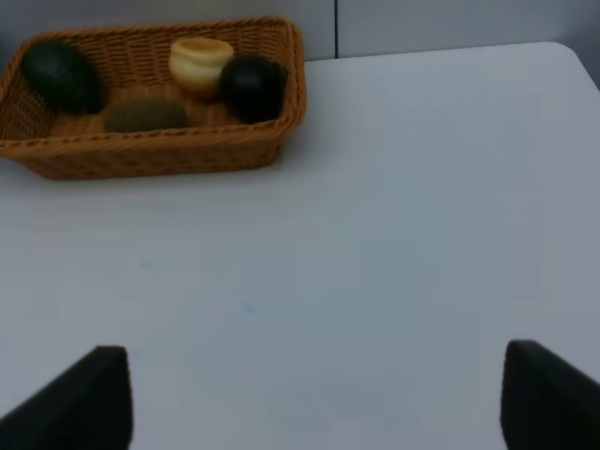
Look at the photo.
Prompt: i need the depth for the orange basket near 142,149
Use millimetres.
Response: about 493 millimetres

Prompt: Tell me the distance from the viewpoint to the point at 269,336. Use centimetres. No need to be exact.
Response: about 43 centimetres

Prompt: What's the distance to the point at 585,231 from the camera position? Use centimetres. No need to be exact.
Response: about 48 centimetres

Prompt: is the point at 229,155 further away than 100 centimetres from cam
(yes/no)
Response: no

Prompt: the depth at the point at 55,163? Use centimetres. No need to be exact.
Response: about 53 centimetres

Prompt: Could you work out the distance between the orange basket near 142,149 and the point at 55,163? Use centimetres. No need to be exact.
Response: about 10 centimetres

